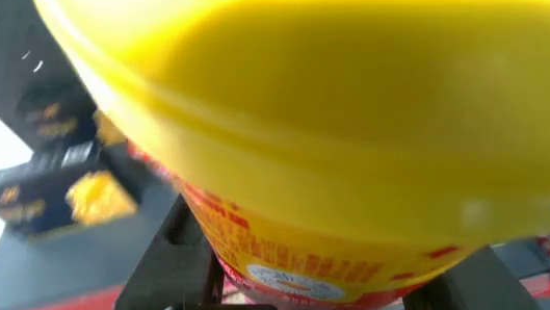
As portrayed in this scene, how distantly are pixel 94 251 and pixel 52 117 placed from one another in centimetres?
20.3

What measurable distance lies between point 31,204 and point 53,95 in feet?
0.51

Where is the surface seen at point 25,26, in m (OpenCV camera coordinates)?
(-0.307, -0.158, 0.423)

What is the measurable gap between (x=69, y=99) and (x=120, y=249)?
21.7 cm

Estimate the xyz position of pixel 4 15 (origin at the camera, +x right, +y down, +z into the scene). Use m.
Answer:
(-0.323, -0.167, 0.410)

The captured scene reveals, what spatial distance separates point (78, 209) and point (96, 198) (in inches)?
1.20

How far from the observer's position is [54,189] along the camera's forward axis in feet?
1.25

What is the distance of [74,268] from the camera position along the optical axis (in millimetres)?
391

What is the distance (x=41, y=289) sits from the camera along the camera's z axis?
1.243 ft

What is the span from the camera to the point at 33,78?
0.47 metres

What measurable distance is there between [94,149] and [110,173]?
0.03 meters

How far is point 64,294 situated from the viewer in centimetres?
37.2

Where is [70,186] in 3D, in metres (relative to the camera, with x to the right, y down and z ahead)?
(-0.229, 0.035, 0.382)

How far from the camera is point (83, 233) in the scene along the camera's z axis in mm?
423

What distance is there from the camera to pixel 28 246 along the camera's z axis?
16.55 inches

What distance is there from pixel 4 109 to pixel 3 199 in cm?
18.7

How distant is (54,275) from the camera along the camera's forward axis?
389 millimetres

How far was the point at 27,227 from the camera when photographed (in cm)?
40.8
